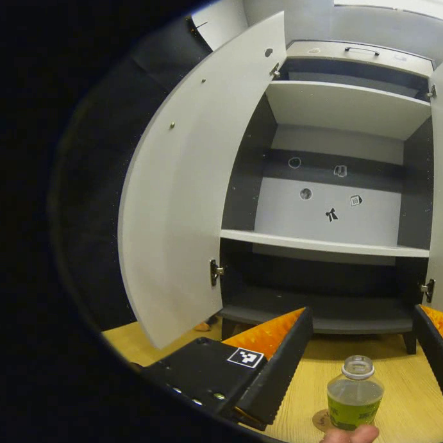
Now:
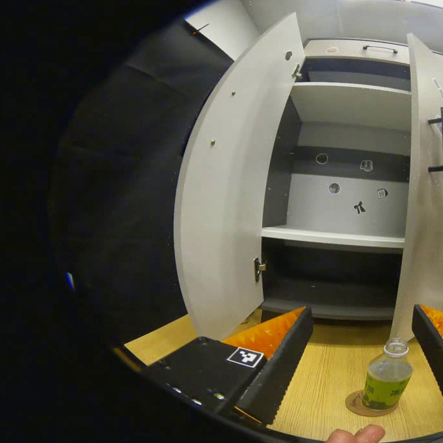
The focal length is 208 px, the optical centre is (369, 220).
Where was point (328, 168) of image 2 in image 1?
[301, 172]
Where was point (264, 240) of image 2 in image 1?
[224, 242]
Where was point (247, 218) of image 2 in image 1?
[204, 214]
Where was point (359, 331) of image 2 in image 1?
[329, 346]
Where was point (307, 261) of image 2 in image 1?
[274, 270]
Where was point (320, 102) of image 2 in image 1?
[297, 103]
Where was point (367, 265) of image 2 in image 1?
[338, 276]
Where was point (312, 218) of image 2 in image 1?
[281, 224]
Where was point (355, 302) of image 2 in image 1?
[322, 316]
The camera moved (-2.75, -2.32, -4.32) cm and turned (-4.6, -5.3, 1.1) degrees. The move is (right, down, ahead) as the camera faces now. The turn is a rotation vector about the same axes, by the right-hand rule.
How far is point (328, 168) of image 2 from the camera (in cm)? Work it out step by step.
Match in image 1: (301, 172)
Lens distortion: too large to triangulate
Depth by eye ~ 66.9 cm
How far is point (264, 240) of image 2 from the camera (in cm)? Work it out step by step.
Match in image 1: (224, 242)
Lens distortion: too large to triangulate
Depth by eye ~ 42.8 cm
